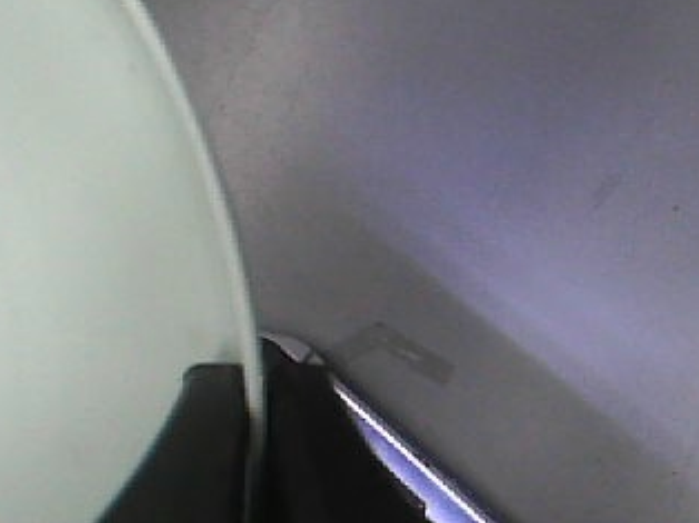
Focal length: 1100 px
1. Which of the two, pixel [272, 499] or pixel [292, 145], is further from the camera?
pixel [292, 145]
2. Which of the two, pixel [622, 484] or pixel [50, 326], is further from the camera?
pixel [622, 484]
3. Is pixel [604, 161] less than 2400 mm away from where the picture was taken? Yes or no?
yes
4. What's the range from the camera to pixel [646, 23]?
roughly 1082 mm
